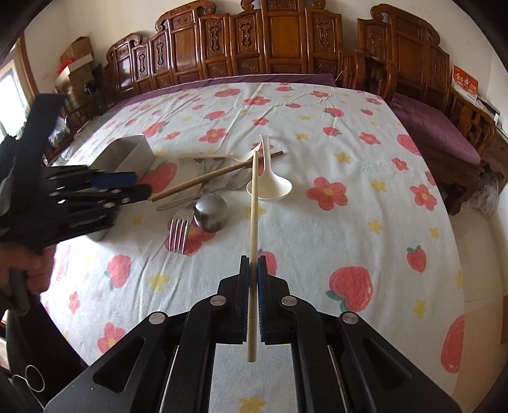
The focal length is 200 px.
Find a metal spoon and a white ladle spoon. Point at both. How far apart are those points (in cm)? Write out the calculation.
Metal spoon: pixel (210, 208), depth ≈ 23.2 cm
White ladle spoon: pixel (274, 187), depth ≈ 25.0 cm
Offset across the image ≈ 8.3 cm
Depth offset = 25.0 - 23.2 = 1.8 cm
Total distance = √(offset across the image² + depth offset²) = √(8.3² + 1.8²) = 8.5 cm
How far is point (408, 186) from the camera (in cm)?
23.2
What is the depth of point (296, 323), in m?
0.066
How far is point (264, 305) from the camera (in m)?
0.080
